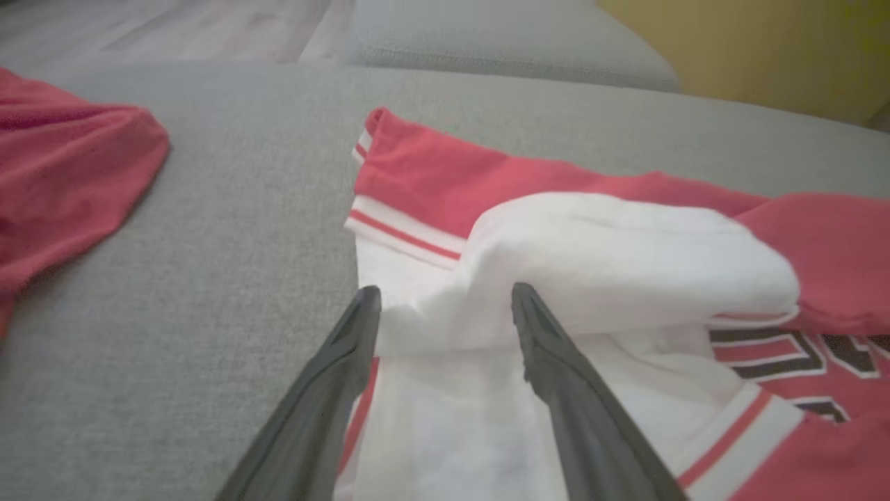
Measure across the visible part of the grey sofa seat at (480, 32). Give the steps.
Physical size ≈ 51.1 cm
Endpoints: (353, 22), (651, 47)
Size in pixels = √((651 - 353)² + (47 - 22)²) = 299 px
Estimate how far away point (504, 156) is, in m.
0.164
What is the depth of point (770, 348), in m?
0.131
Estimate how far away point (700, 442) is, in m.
0.104
